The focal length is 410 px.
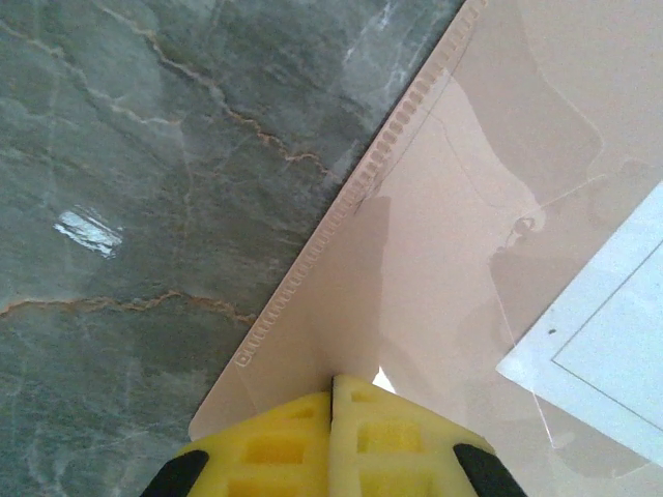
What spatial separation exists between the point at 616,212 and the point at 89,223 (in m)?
0.107

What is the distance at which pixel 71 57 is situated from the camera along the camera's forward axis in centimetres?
6.2

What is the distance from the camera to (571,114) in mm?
78

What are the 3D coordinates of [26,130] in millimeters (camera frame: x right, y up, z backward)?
(-48, 19, -64)

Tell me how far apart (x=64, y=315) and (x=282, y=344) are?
4.2 centimetres

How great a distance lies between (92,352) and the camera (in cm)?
8.0

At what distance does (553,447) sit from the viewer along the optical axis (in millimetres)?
114

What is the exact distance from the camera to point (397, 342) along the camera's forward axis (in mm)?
91

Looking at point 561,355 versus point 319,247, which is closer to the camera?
point 319,247

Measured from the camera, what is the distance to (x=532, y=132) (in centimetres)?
7.8

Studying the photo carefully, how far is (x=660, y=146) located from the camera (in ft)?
0.277

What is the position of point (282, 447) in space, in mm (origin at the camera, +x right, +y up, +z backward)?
(-7, -34, -69)

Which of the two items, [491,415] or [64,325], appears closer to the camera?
[64,325]

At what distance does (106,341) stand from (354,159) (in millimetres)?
60

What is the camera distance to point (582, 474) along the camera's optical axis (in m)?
0.120

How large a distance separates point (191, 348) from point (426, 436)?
0.049 metres

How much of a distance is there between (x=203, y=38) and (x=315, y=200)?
0.106 ft

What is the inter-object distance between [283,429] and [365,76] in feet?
0.206

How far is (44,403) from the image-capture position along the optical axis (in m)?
0.083

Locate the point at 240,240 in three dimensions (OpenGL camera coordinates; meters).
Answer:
(-0.016, 0.002, -0.077)
